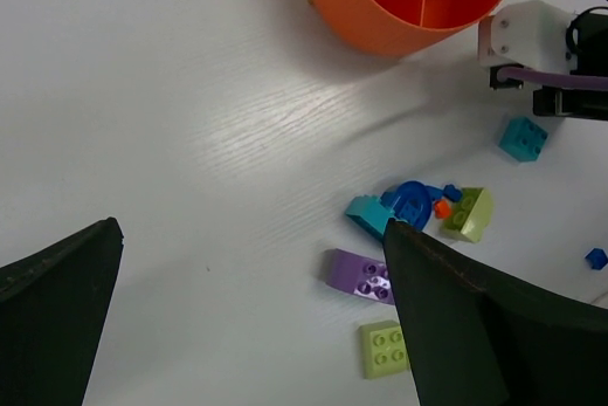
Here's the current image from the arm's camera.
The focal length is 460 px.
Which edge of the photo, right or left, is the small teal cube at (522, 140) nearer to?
right
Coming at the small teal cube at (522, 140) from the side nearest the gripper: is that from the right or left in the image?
left
